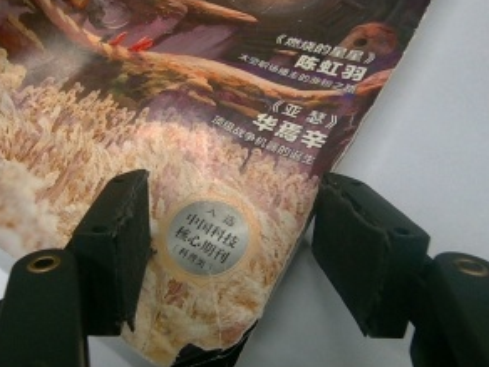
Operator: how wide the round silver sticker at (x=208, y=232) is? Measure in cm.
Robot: Roughly 2.3 centimeters.
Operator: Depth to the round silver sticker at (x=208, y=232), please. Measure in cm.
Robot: Roughly 10.4 centimeters.
